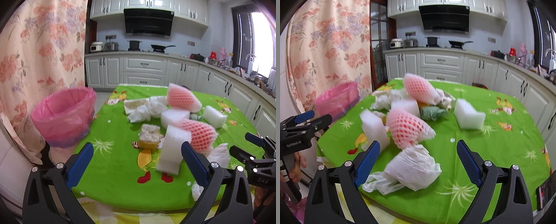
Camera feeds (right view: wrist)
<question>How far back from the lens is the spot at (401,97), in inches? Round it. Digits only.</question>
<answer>13</answer>
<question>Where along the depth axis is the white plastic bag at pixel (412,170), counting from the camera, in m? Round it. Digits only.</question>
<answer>0.14</answer>
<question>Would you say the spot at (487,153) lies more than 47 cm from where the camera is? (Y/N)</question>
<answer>N</answer>
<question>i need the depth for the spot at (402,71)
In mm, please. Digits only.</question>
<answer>1929</answer>
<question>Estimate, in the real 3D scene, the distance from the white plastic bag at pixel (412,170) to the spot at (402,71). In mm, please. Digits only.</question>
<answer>2032</answer>
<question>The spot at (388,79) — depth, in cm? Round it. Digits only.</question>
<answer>216</answer>
